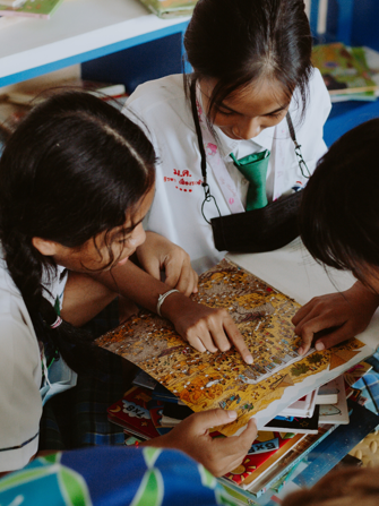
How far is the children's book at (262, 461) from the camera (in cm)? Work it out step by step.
Edges: (235, 484), (290, 432)
Real size ≈ 11.1 cm
Size in the image = √((290 - 235)² + (484 - 432)²) = 76 px
Focal length ≈ 630 px
Depth = focal length × real size / size in the image = 630 × 11.1 / 76 = 92.0 cm
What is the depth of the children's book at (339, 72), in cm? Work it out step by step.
Edges: (312, 47), (373, 95)
Real size ≈ 29.0 cm
Size in the image = √((373 - 312)² + (95 - 47)²) = 78 px
Depth = focal length × real size / size in the image = 630 × 29.0 / 78 = 234.2 cm
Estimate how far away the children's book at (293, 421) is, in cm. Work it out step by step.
Edges: (260, 429), (317, 429)
Real size ≈ 8.5 cm
Size in the image = 317 - 260 = 57 px
Depth = focal length × real size / size in the image = 630 × 8.5 / 57 = 93.9 cm
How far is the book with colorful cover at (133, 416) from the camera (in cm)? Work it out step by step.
Edges: (135, 386), (135, 436)
Real size ≈ 8.2 cm
Size in the image = 436 - 386 = 50 px
Depth = focal length × real size / size in the image = 630 × 8.2 / 50 = 103.3 cm
